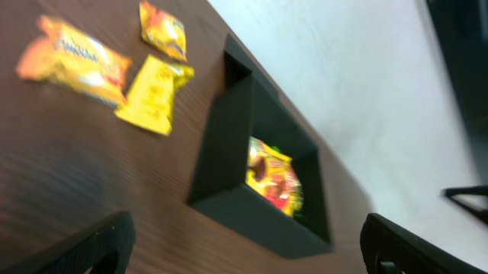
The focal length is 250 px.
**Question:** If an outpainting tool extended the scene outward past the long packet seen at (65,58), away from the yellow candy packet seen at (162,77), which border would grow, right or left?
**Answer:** left

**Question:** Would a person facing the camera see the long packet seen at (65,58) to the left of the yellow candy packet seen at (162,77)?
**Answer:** no

